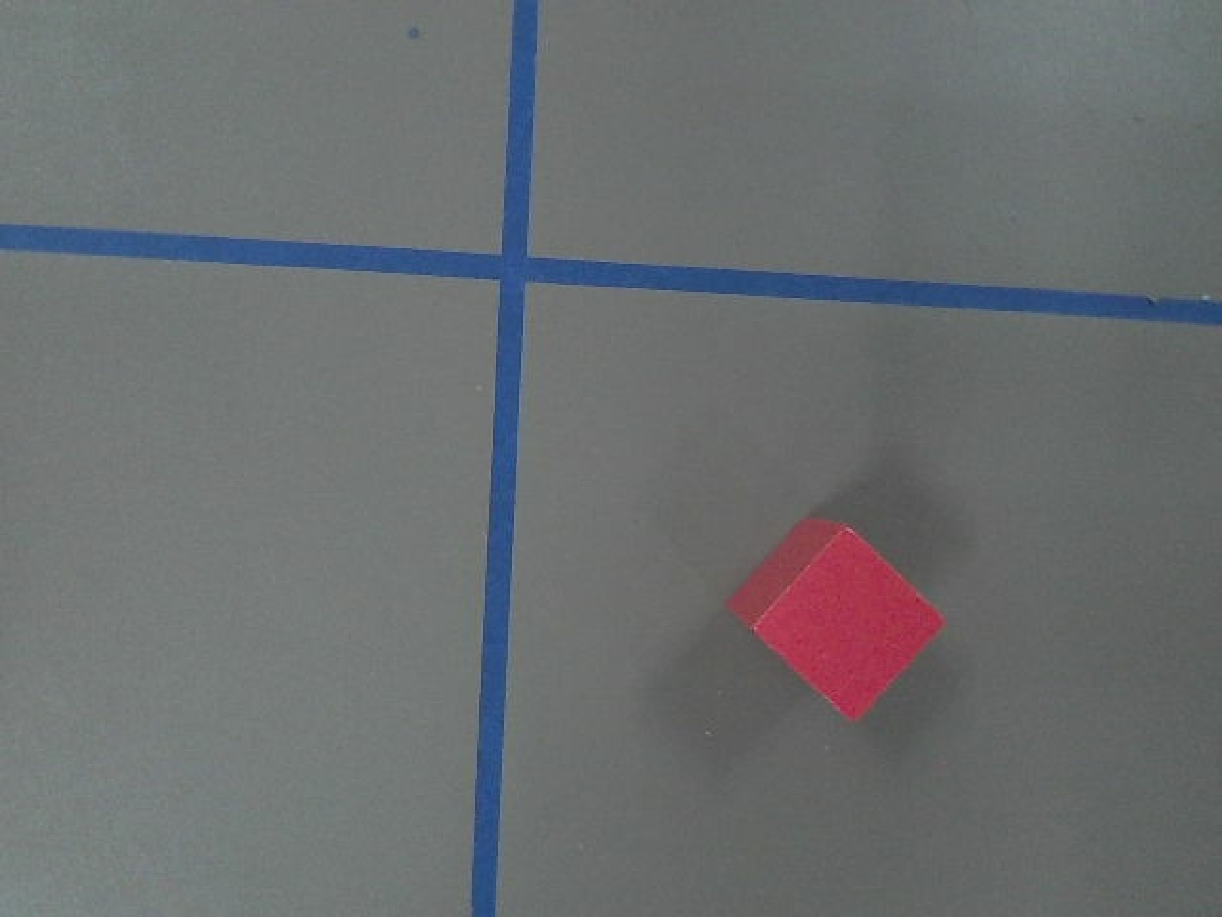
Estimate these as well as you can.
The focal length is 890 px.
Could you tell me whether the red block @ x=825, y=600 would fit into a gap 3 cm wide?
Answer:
no
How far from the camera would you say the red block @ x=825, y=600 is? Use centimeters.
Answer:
31.1 cm
